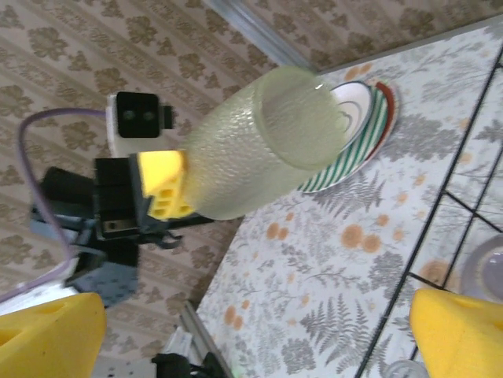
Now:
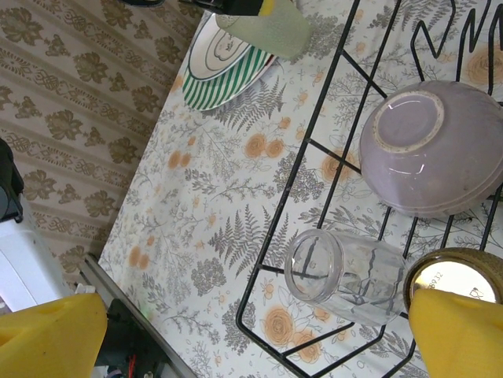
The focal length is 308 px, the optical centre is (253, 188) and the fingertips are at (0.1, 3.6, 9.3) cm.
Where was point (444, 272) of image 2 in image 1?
out of view
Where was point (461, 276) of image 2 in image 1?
out of view
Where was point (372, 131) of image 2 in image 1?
[476, 275]
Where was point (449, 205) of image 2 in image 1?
out of view
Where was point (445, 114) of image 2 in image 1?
out of view
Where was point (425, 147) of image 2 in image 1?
out of view
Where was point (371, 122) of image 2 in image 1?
[475, 262]
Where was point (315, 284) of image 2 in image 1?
out of view
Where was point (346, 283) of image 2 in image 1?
out of view
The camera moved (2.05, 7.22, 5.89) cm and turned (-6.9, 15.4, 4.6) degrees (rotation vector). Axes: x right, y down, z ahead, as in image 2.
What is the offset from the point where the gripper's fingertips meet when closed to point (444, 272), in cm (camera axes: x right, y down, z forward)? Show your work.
Same point in image 1: out of view, so can't triangulate
Estimated depth: about 17.1 cm
Right of the camera = (x - centre x) * depth / focal length = (444 - 253) * 17.1 / 308 = 10.6 cm
Down from the camera = (y - centre y) * depth / focal length = (272 - 188) * 17.1 / 308 = 4.7 cm
From the fingertips = (right, down, depth) - fingertips = (10.6, 4.7, 17.1) - (0.1, 3.6, 9.3) = (10.5, 1.1, 7.8) cm
Between the fingers? no
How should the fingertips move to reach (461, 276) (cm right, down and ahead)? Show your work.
Same point in image 1: out of view, so can't triangulate
Estimated depth: about 16.3 cm
Right of the camera: about 11.2 cm
Down from the camera: about 4.7 cm
From the fingertips = (right, down, depth) - fingertips = (11.2, 4.7, 16.3) - (0.1, 3.6, 9.3) = (11.1, 1.1, 7.0) cm
Between the fingers? no
